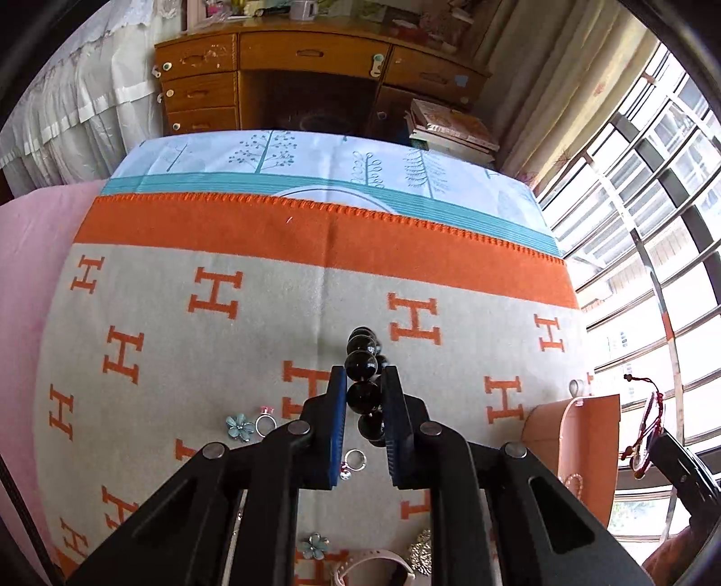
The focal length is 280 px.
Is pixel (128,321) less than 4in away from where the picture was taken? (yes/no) No.
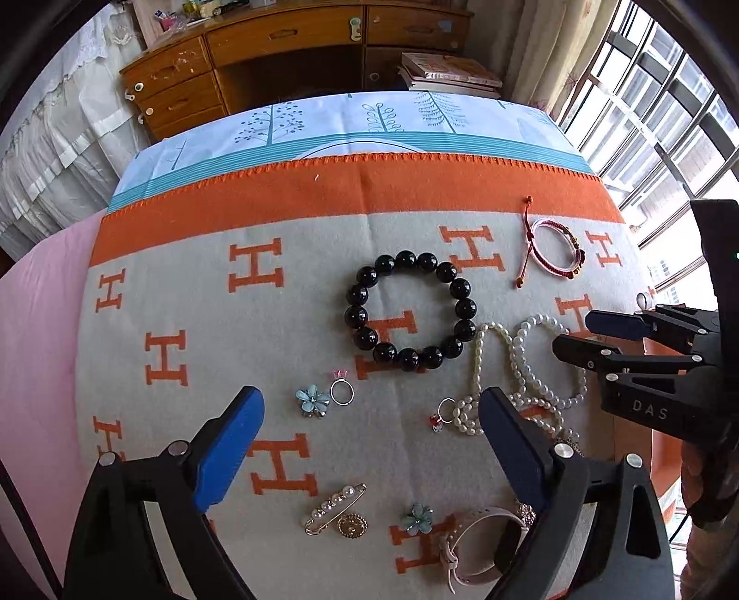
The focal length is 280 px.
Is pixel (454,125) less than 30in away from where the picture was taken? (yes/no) Yes.
